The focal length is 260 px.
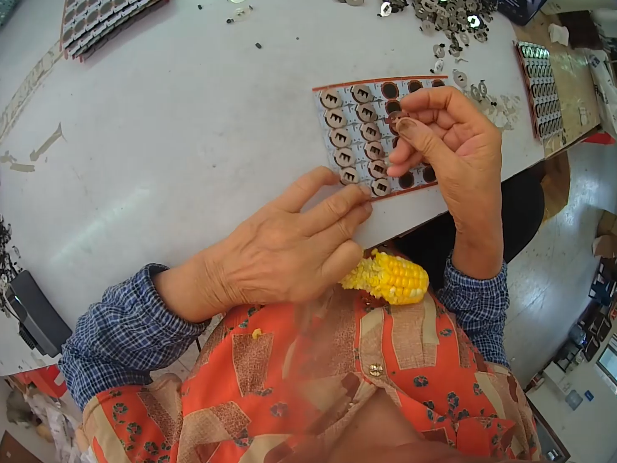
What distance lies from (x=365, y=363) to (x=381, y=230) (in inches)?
5.26

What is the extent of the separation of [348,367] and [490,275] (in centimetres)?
17.4

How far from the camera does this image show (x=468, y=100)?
15.6cm

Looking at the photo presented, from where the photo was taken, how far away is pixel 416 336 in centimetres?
21.1

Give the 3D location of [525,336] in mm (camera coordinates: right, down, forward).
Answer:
(2152, 1028, 1671)

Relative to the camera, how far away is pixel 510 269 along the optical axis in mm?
1277

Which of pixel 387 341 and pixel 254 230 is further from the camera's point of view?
pixel 387 341

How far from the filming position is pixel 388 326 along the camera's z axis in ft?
0.749

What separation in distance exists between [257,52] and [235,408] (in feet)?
0.962

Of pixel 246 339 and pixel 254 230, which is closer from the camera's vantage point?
pixel 254 230

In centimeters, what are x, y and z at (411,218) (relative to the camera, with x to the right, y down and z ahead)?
(11.0, -1.4, 25.7)

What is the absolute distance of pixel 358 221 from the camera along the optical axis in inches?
8.41

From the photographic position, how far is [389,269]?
21.6cm

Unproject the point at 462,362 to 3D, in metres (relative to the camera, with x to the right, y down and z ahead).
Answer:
(0.146, 0.123, 0.185)

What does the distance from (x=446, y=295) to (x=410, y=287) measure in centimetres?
12.5

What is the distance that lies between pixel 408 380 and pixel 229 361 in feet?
0.504

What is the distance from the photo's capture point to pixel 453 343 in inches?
7.95

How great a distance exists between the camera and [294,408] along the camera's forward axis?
0.511 feet

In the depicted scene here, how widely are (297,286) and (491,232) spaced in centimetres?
17.2

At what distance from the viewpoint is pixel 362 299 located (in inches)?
10.57

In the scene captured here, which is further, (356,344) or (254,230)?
(356,344)
